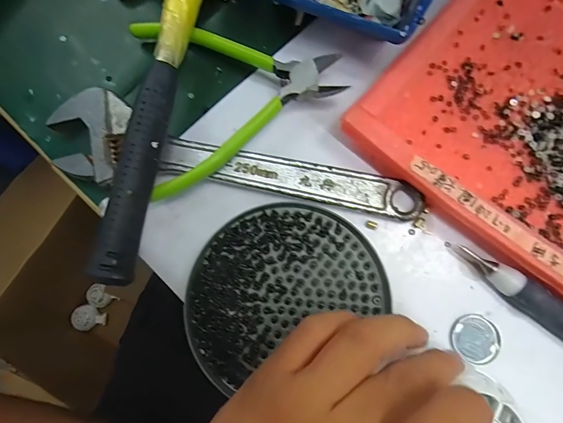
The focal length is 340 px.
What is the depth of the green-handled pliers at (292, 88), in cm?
22.7
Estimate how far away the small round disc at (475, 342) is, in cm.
20.4
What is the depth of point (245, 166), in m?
0.208
